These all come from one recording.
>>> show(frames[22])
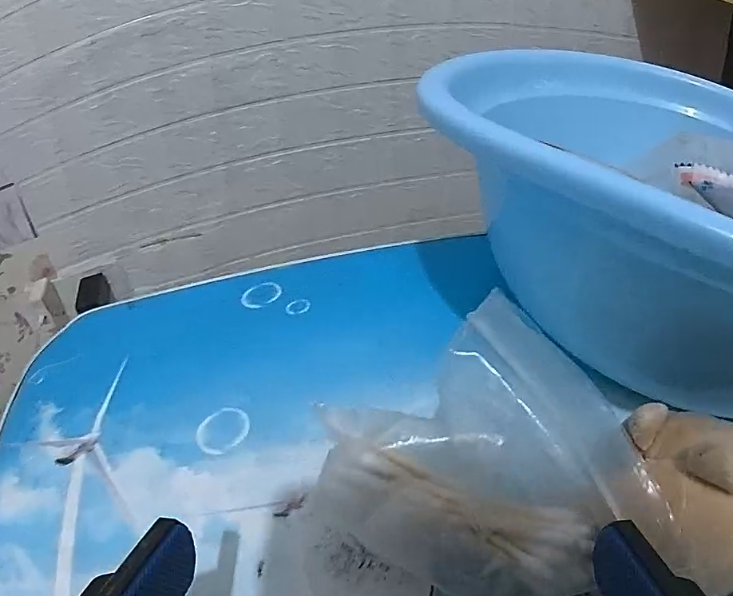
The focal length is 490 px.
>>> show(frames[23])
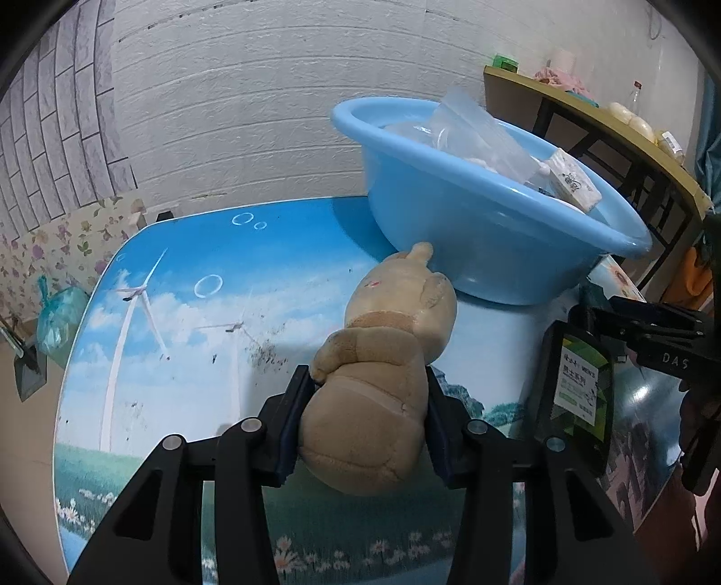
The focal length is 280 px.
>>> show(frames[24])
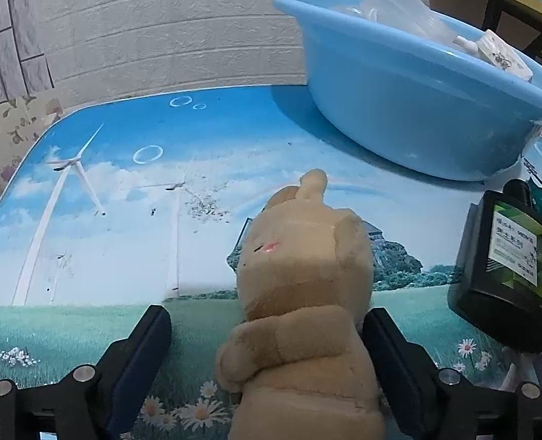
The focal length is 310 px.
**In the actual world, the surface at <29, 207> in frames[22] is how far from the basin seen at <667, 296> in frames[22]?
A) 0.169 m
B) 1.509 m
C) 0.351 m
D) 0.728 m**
D

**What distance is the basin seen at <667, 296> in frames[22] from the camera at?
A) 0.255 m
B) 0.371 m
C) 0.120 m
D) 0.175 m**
C

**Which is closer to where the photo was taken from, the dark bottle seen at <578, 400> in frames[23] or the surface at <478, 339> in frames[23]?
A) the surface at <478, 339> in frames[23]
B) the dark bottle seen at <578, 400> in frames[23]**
B

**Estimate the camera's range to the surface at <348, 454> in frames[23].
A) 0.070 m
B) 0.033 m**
A

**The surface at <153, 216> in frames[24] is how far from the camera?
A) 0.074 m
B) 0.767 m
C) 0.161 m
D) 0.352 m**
C

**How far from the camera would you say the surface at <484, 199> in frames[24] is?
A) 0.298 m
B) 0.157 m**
B

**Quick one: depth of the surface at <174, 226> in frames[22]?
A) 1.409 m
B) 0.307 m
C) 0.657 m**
C

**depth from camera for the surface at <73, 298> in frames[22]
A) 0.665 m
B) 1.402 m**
A

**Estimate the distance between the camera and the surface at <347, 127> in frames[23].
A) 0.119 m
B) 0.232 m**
A

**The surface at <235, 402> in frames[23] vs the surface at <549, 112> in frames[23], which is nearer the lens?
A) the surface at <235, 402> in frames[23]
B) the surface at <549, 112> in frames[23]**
A

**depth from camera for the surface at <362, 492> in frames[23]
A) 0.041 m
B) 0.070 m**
B

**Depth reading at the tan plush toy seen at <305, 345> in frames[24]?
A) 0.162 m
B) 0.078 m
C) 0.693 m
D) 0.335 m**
B

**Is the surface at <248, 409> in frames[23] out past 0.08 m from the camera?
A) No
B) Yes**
B

